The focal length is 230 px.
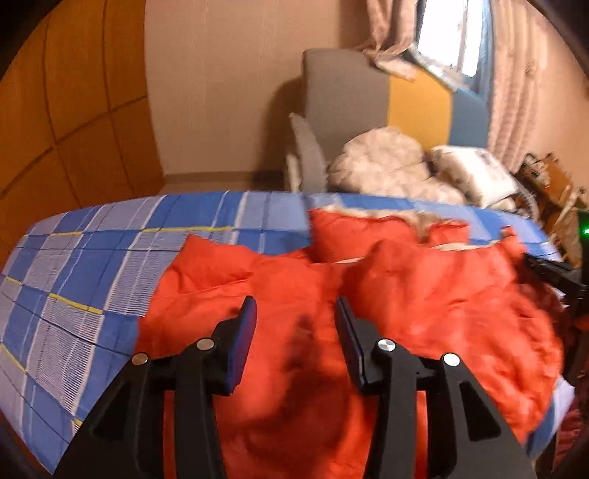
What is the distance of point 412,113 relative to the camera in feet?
2.711

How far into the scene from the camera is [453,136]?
877 millimetres

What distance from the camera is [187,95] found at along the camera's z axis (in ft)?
3.278

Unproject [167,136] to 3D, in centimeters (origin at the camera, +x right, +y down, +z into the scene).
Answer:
(-81.5, -71.8, 117.2)

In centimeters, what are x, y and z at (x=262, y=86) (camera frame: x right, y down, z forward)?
(-17.0, -87.9, 100.2)

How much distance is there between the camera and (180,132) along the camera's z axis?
1.163 meters

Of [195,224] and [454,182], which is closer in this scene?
[195,224]

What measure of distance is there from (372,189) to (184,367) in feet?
2.174

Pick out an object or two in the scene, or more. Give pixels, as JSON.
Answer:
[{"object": "orange padded jacket", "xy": [331, 313]}, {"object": "blue checked sheet", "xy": [92, 276]}]

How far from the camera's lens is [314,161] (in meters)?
0.573

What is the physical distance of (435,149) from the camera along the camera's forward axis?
743 millimetres

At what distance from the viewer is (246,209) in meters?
0.355

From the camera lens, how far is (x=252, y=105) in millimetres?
1082

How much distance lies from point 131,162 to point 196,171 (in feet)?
1.563

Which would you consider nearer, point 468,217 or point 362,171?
point 468,217

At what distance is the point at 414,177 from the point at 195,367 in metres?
0.941

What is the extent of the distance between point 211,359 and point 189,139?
1.482 metres

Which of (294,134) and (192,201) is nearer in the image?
(192,201)
